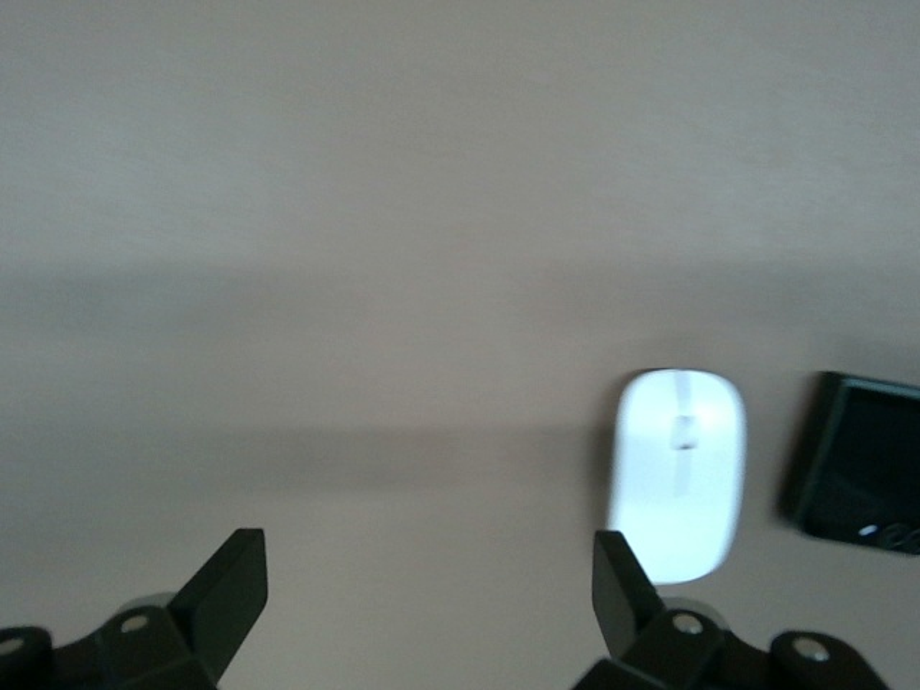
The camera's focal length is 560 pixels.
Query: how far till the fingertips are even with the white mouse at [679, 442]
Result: 0.097 m
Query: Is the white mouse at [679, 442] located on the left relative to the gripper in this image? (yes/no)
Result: no
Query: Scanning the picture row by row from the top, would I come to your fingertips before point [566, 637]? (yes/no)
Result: yes
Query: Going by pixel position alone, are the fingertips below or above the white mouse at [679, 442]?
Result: below
